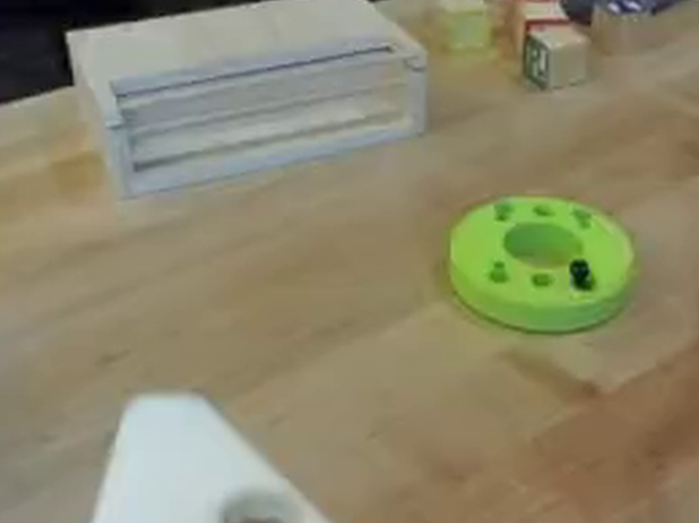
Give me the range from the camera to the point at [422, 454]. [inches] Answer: It's roughly 15.1 in from the lens.
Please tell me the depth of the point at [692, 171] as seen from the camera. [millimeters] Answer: Roughly 553 mm from the viewpoint.
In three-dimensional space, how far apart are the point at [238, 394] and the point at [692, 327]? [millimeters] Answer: Roughly 207 mm in a straight line.
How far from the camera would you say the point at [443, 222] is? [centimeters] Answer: 51.5 cm, roughly.
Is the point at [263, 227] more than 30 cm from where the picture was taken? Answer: Yes.
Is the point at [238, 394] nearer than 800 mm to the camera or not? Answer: Yes.
